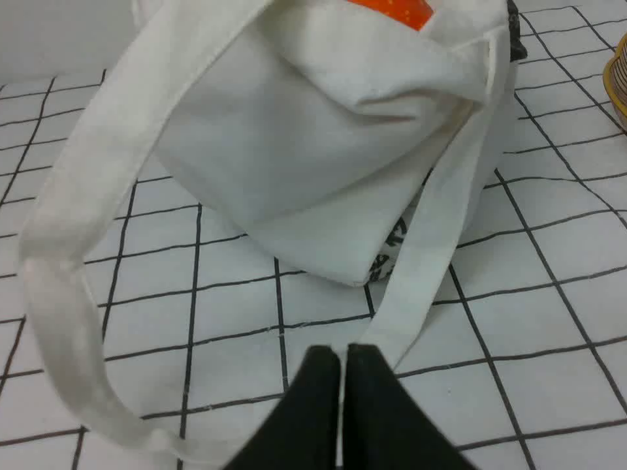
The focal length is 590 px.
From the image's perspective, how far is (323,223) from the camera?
27.6cm

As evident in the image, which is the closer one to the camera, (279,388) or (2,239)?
(279,388)

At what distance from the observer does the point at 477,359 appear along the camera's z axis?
0.905ft

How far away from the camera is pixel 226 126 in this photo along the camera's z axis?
230 mm

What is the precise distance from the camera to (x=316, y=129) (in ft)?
0.73

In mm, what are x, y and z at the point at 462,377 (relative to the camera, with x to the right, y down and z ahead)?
(69, 66, 270)

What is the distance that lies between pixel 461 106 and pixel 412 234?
70 mm

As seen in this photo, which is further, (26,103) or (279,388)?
(26,103)

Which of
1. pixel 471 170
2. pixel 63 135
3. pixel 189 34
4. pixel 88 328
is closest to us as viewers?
pixel 189 34

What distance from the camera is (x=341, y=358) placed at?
270 mm

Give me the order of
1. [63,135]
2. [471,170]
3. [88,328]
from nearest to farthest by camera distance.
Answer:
[88,328] → [471,170] → [63,135]

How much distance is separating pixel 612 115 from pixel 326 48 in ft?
0.98

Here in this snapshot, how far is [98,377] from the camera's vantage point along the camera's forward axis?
8.73 inches

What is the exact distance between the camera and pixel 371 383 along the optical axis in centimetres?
9.6

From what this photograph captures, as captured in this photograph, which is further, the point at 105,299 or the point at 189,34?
the point at 105,299

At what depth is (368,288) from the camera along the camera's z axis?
1.047ft

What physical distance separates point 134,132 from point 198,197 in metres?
0.11

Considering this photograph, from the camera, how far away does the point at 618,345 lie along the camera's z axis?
0.892 feet

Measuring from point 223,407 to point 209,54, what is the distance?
0.17m

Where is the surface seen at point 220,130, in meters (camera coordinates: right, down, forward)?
(-0.037, -0.041, 0.234)

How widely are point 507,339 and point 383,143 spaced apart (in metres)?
0.12

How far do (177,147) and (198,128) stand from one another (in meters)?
0.02

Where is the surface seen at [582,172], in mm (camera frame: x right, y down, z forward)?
(169, -40, 369)
